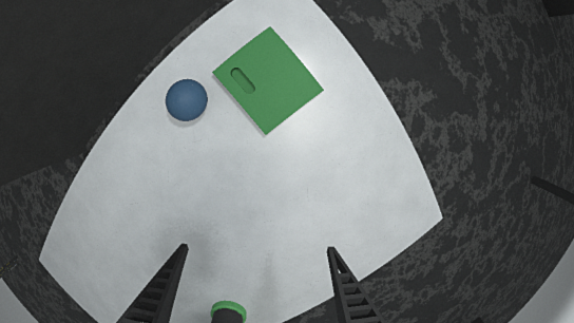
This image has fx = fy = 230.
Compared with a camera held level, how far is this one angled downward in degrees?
77
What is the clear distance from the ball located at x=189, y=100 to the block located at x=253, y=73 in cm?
2.5
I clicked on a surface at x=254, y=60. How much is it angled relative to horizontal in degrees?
0
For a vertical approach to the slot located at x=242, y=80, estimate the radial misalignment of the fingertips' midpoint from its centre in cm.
13.8
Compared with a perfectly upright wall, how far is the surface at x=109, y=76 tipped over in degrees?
0
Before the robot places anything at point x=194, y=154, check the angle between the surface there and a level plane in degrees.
0
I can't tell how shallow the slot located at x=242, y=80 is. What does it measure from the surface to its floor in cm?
1.5
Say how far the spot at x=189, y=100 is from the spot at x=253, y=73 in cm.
10.7
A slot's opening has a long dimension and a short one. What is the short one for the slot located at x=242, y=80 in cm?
1.8
